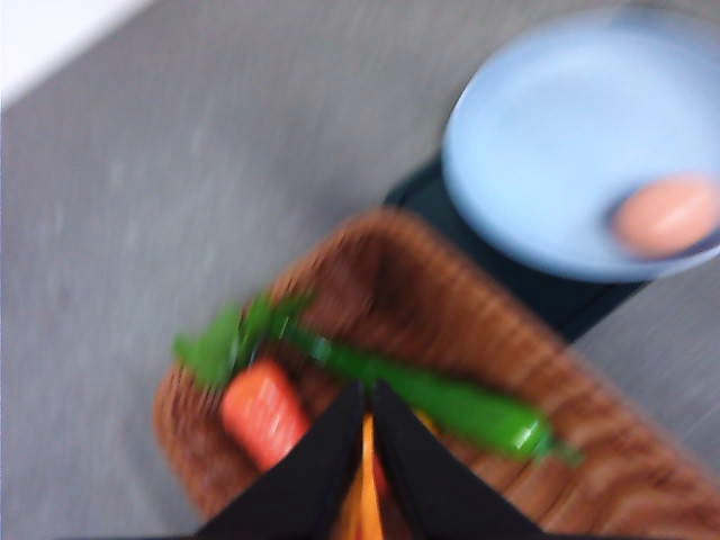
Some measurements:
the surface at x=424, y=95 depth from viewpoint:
43.7 cm
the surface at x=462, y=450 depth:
30.5 cm
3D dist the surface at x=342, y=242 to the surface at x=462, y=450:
14.5 cm
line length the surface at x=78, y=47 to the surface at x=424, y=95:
40.5 cm
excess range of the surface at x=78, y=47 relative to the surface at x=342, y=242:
24.7 cm
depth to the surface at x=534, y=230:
35.6 cm
